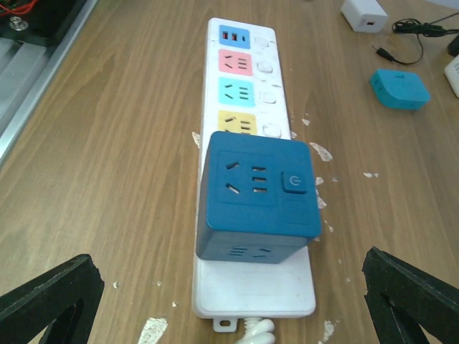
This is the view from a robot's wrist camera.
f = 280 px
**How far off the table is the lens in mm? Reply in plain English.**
It's 213 millimeters up.

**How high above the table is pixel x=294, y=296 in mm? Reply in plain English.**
It's 30 millimeters up.

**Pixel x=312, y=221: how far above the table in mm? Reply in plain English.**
It's 90 millimeters up.

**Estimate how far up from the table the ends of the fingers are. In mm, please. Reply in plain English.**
The tips are 116 millimeters up.

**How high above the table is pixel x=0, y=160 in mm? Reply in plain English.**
Its height is 0 millimeters.

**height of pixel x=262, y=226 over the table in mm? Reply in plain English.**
It's 89 millimeters up.

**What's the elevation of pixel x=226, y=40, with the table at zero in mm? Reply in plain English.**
Its height is 31 millimeters.

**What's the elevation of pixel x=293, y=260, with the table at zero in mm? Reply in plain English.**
Its height is 31 millimeters.

